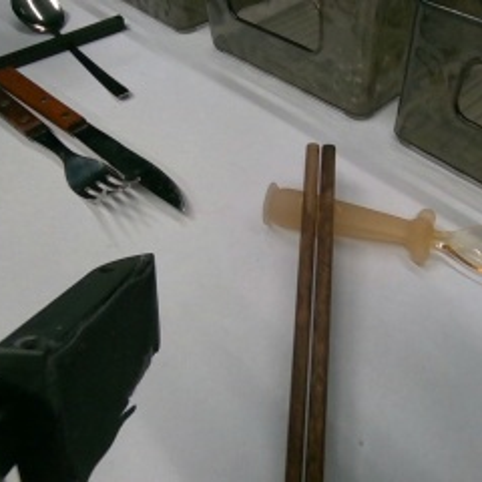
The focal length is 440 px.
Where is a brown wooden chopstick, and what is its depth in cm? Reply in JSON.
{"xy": [310, 386], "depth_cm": 15.3}
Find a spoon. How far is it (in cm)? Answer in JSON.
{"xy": [43, 25], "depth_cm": 35.3}
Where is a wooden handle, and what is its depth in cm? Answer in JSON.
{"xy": [19, 85], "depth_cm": 28.9}
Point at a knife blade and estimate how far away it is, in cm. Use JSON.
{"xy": [137, 169], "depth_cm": 23.6}
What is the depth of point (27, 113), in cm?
26.9
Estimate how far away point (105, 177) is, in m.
0.236
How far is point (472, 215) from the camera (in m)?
0.215
